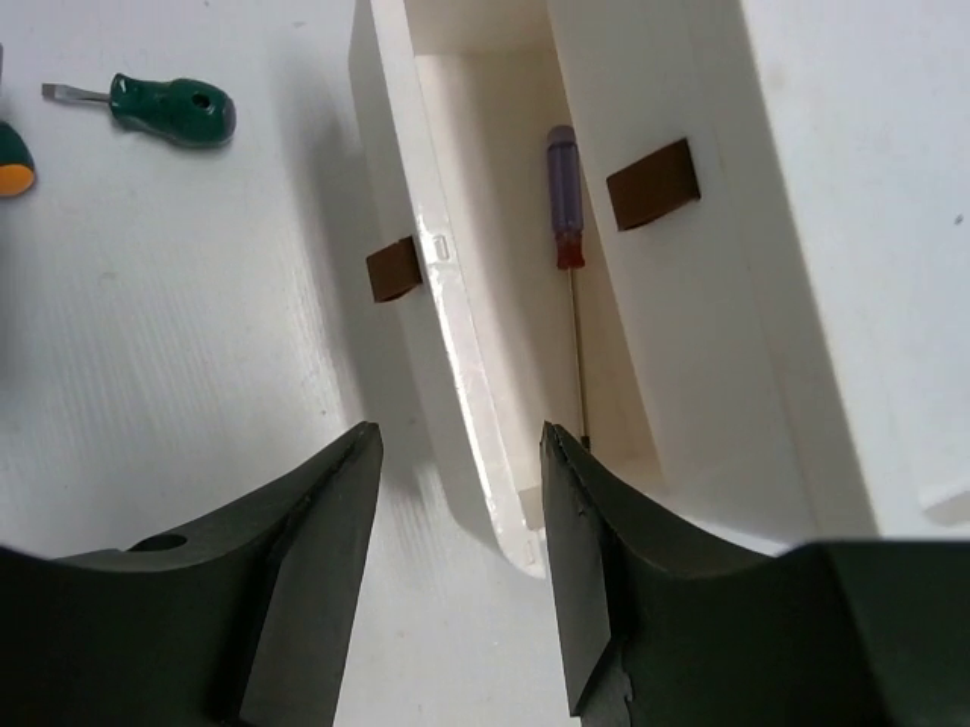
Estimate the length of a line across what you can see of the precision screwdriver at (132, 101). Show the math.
Actual span ≈ 10.2 cm
Edges: (44, 84), (235, 122)
Apparent span = √((235 - 44)² + (122 - 84)²) = 195 px
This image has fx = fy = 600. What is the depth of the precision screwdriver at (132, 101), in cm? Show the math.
Distance from the camera = focal length · actual span / apparent span = 600 · 10.2 / 195 = 31.4 cm
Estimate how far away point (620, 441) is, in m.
0.30
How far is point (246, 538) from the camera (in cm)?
7.7
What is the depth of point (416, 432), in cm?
37.1
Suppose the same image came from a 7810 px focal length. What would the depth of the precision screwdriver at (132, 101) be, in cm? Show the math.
Distance from the camera = focal length · actual span / apparent span = 7810 · 10.2 / 195 = 408.5 cm
